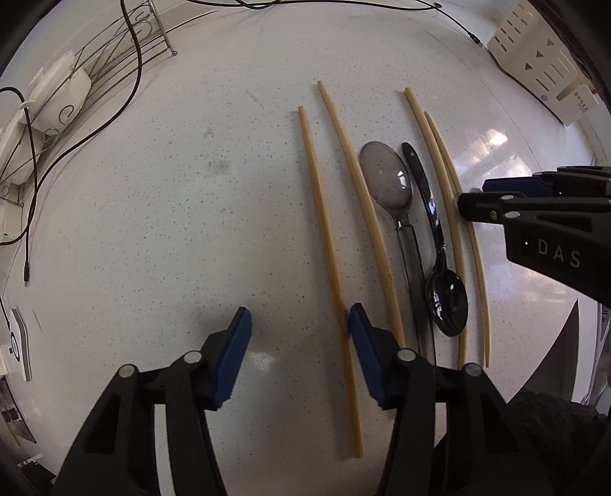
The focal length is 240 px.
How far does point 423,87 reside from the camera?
0.476 feet

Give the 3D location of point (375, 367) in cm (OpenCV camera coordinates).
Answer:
(2.7, 4.0, 7.5)

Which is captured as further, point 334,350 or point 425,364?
point 334,350

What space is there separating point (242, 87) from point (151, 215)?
117 mm

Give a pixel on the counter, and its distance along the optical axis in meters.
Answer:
[152,229], 0.133 meters

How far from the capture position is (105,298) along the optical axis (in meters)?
0.13

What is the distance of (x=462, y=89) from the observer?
14.7 centimetres

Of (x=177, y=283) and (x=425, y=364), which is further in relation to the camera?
(x=177, y=283)

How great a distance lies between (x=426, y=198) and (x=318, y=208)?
69 millimetres

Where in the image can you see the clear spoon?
(389, 182)

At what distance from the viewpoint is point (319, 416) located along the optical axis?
121 millimetres

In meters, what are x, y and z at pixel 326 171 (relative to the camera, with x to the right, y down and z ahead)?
(0.015, -0.051, 0.136)

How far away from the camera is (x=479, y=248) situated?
0.425 ft

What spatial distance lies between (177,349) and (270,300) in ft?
0.23

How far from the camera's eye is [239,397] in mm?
122

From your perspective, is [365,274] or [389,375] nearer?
[389,375]

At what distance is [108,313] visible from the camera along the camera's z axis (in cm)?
12.7

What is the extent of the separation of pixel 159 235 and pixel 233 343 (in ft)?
0.30

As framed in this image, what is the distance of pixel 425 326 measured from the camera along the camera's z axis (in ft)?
0.40
